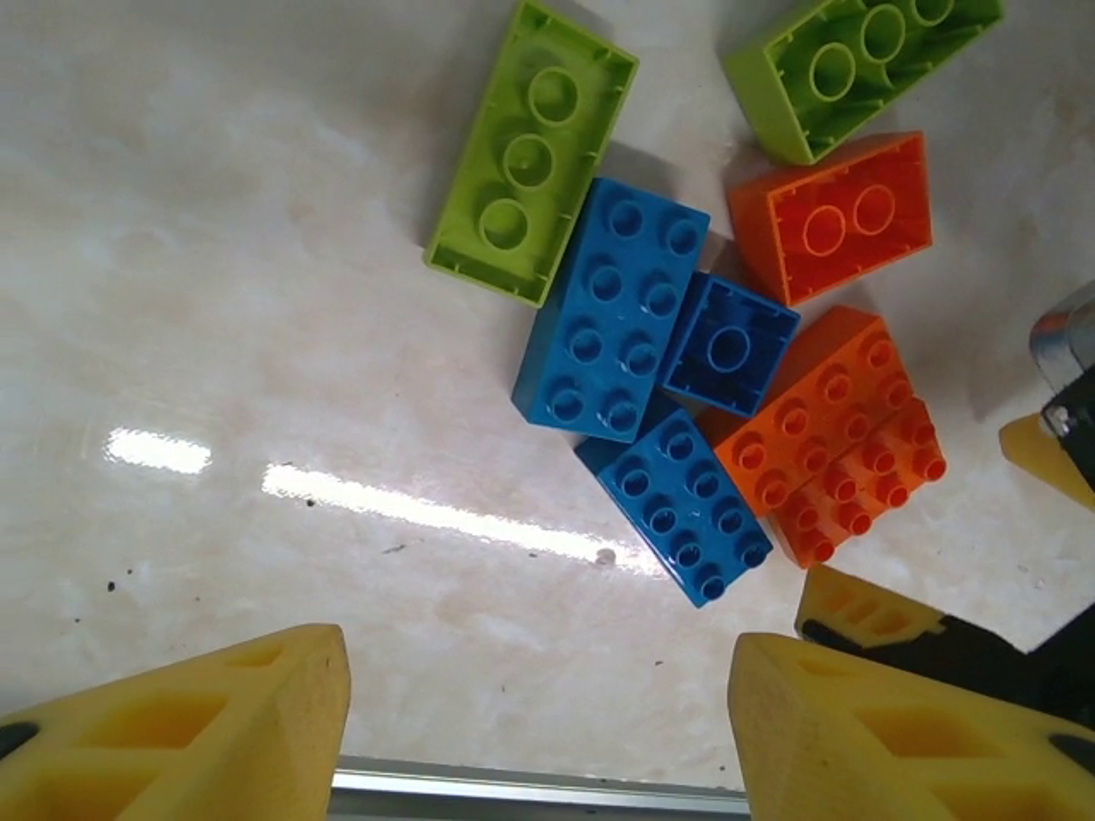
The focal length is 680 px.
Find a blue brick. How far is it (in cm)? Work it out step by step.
Location: (603, 329)
Endpoints: (568, 429), (649, 193)
Span in the image = sqrt((649 - 568)^2 + (429 - 193)^2) = 250 px
True span ≈ 6.2 cm
Depth = focal length * true span / span in the image = 680 * 6.2 / 250 = 16.9 cm
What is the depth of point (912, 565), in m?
0.262
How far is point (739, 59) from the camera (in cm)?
16.8
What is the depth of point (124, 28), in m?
0.142
